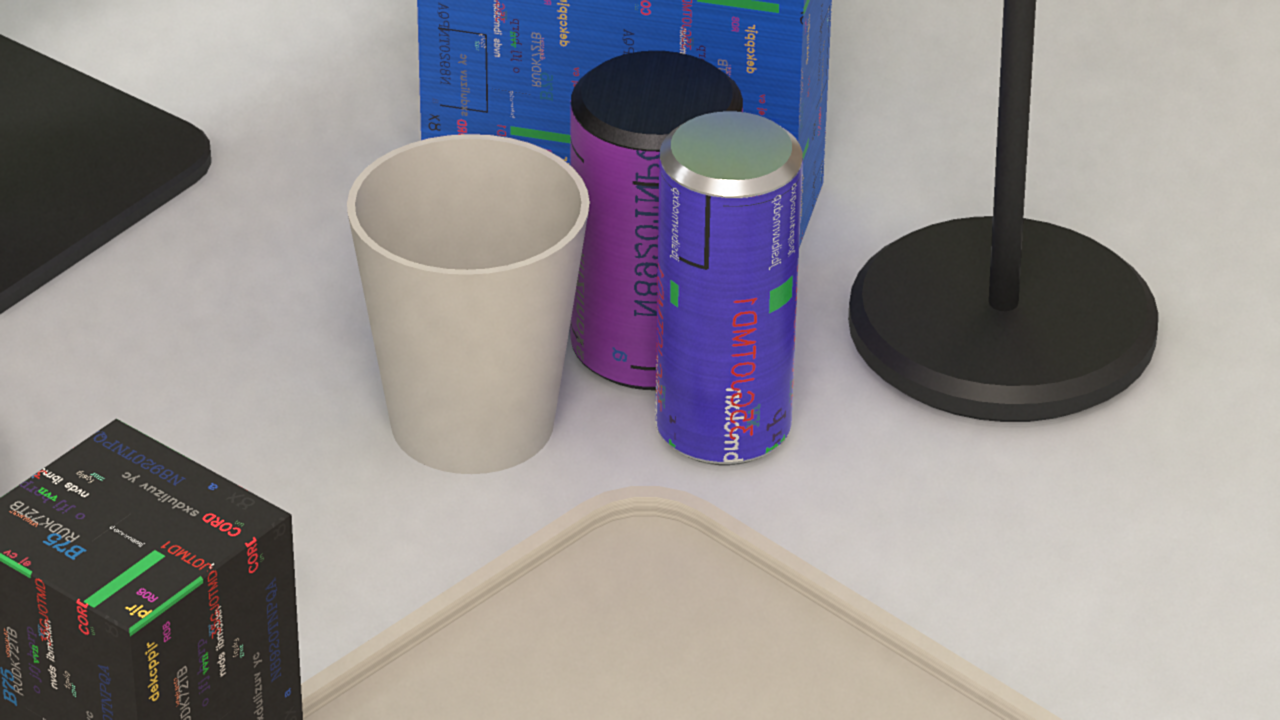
- Please determine how far apart the cup located at (474, 325) and the can located at (727, 286) are. Reply in plain English.
- Somewhere around 0.09 meters.
- Give me the range from the camera to the can located at (727, 286). Reply in plain English.
- The depth is 1.48 meters.
- what depth is the cup located at (474, 325) at
Reply in plain English.
- 1.47 meters, roughly.
- How far is point (754, 125) from where the picture was taken? Reply in plain English.
- That's 1.48 meters.
